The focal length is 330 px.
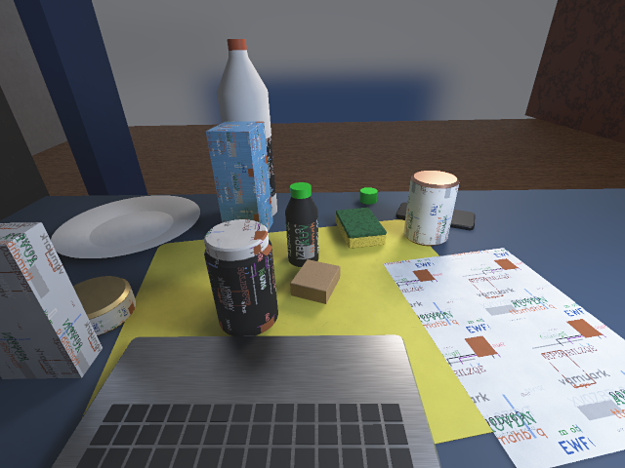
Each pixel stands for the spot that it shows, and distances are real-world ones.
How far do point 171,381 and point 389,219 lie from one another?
0.46m

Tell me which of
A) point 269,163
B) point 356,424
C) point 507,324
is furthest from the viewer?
point 269,163

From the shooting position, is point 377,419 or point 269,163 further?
point 269,163

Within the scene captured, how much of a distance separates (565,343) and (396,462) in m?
0.25

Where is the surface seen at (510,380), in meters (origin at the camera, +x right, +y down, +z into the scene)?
(0.198, 0.147, 0.330)

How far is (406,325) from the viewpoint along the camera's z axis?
0.40 meters

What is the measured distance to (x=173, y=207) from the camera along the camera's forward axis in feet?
2.26

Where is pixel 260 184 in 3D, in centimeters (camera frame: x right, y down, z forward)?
(-8.7, -8.2, 54.6)

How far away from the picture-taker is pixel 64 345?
1.055 feet

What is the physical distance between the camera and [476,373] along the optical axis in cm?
33.7

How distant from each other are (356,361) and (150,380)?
0.679 feet

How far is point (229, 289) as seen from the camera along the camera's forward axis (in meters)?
0.34

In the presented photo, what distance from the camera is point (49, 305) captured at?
30.4cm

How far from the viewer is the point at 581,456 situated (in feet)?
0.88

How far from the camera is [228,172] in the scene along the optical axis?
1.696 ft

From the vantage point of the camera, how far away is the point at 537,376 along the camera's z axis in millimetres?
333

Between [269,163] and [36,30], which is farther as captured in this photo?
[36,30]

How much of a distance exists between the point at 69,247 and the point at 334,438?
52.9 cm

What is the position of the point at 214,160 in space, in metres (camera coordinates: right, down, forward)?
(-0.153, -0.115, 0.511)

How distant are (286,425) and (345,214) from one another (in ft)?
1.29

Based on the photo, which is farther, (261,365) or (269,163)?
(269,163)

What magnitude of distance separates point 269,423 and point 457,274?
33.7 centimetres

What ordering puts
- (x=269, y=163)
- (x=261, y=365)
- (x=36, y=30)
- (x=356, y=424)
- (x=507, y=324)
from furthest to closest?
(x=36, y=30) → (x=269, y=163) → (x=507, y=324) → (x=261, y=365) → (x=356, y=424)
